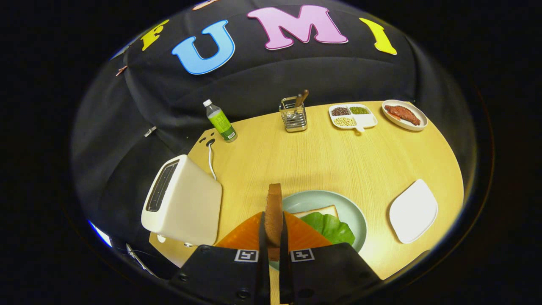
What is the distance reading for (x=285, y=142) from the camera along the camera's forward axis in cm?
45.6

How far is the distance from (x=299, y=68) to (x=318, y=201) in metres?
0.57

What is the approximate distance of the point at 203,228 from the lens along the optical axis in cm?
23.5

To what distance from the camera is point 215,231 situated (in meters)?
0.26

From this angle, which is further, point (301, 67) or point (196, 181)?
point (301, 67)

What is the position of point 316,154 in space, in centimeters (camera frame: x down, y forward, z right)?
(-1.2, 38.0, 11.6)

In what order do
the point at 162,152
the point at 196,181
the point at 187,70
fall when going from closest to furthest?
the point at 196,181 < the point at 187,70 < the point at 162,152

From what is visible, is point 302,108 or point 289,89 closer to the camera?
point 302,108

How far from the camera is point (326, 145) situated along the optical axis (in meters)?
0.39

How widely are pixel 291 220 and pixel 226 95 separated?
2.230ft

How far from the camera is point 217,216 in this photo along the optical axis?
0.963 feet

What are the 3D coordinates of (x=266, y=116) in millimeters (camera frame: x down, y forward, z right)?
(-223, 618, -41)

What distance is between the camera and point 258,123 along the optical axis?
59.4 centimetres

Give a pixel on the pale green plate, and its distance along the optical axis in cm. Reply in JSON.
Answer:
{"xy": [351, 209], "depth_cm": 22.2}

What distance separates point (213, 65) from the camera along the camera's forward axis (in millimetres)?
446

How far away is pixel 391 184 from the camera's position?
9.30 inches

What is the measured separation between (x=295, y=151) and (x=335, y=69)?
0.46m

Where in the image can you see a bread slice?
(273, 211)

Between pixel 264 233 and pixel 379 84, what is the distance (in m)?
0.79
